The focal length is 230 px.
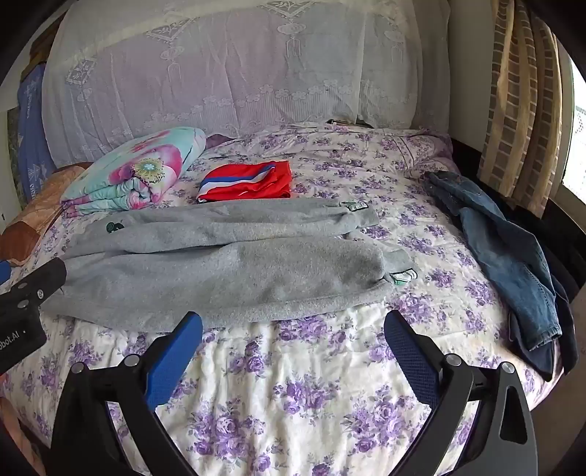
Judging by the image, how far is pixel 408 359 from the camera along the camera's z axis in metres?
0.08

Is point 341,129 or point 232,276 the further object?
point 341,129

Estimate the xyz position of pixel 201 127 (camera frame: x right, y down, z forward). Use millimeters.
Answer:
(-362, -475, 731)

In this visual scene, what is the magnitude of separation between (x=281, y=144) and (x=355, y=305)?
2.015 feet

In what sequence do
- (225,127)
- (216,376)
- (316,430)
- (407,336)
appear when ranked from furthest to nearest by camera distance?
1. (225,127)
2. (216,376)
3. (316,430)
4. (407,336)

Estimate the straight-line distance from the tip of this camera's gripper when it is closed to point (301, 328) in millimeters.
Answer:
143

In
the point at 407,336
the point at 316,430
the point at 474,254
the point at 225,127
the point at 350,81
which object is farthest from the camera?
the point at 225,127

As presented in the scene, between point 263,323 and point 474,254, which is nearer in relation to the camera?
point 263,323

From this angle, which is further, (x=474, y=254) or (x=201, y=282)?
(x=474, y=254)

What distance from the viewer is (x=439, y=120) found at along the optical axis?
2.269 feet

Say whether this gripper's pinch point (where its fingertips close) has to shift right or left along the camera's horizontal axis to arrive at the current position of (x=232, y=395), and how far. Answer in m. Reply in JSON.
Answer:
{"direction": "left", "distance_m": 0.065}

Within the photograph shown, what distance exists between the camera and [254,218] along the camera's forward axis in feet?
1.32

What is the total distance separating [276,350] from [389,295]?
18.0 cm

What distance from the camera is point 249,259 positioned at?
13.18 inches

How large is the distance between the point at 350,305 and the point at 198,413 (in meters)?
0.22

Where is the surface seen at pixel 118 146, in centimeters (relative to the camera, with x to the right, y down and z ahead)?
(-77.6, -45.4, 69.0)

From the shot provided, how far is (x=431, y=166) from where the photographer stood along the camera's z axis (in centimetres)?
66.4

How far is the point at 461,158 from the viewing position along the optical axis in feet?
2.27

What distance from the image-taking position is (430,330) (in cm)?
24.9

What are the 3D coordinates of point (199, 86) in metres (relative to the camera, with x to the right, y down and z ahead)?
(-0.347, -0.599, 0.613)

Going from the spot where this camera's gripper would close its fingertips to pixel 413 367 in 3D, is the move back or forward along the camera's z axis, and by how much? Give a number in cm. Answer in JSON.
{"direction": "back", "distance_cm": 5.4}

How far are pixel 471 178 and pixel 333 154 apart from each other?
554 mm

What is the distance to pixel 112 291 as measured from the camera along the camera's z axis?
0.26 m

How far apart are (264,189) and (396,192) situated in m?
0.38

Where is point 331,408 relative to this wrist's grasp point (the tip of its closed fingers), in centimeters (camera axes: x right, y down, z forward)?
(3.6, 12.2, 5.3)

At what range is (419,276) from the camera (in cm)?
33.4
